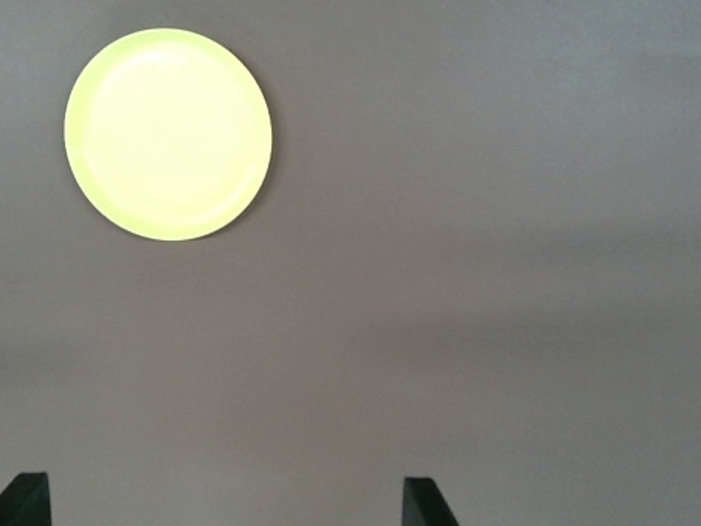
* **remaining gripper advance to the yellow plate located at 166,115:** 40 centimetres
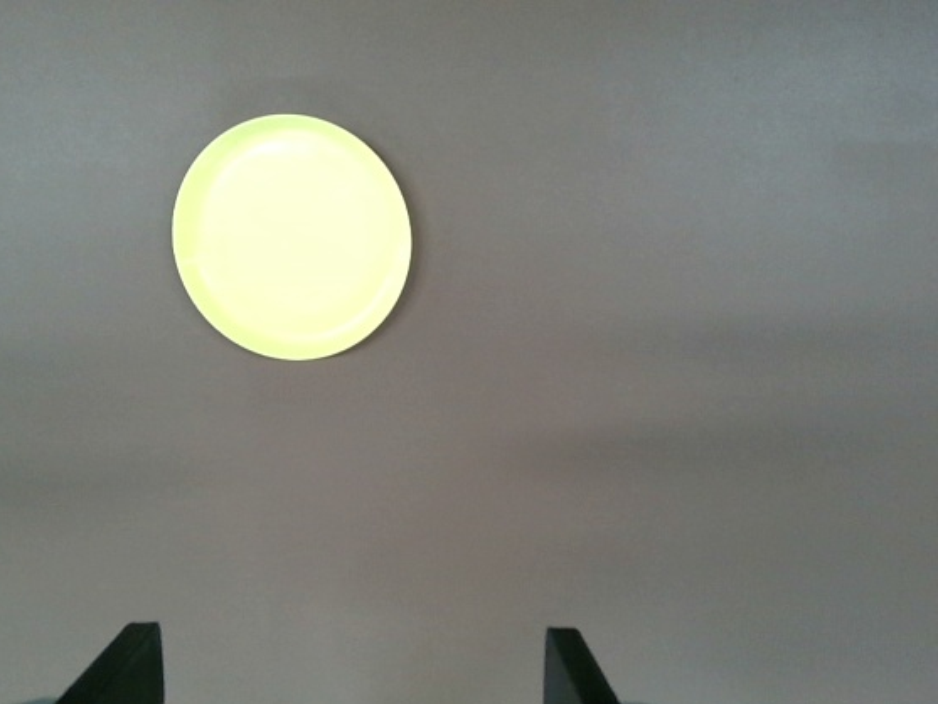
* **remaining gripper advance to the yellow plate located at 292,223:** 37 centimetres
